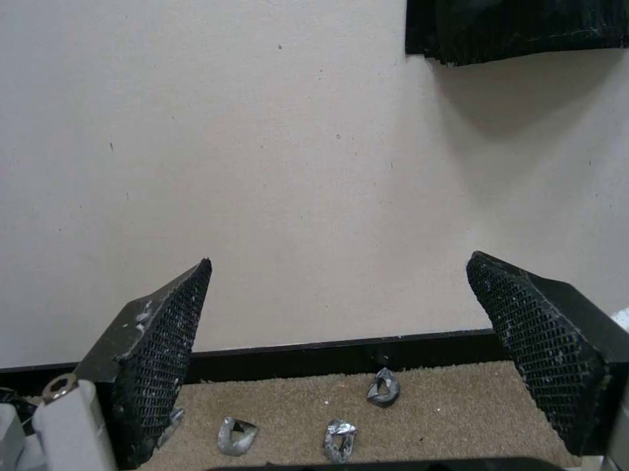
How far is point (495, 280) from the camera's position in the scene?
11.4 cm

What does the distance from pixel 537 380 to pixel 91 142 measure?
21.83 inches

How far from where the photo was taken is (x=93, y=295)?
0.554 m

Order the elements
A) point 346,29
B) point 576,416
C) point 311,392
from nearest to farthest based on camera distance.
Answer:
1. point 576,416
2. point 346,29
3. point 311,392

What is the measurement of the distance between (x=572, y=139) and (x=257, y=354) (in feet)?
1.803

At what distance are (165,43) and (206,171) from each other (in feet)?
0.444

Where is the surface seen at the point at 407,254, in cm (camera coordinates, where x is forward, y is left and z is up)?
(51.4, -14.8, -1.8)

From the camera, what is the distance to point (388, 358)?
578 mm

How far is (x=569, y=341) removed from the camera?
85 mm

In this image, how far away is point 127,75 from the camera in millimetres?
431

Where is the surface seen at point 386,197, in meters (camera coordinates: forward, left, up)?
(0.482, -0.107, 0.046)

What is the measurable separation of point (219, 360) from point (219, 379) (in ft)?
0.103

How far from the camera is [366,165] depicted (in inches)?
18.38

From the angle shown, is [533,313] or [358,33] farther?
[358,33]

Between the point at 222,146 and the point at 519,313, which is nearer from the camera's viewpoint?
the point at 519,313

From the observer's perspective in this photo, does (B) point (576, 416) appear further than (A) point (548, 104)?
No

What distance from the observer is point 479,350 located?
1.865ft

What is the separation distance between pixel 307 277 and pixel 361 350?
0.146 m

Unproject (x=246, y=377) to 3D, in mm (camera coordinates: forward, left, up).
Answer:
(595, 128, -192)

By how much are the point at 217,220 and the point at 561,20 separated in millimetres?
456

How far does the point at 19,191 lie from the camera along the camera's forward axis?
49.2 cm

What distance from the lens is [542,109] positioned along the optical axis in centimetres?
43.5

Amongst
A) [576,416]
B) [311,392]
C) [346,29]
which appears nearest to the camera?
[576,416]
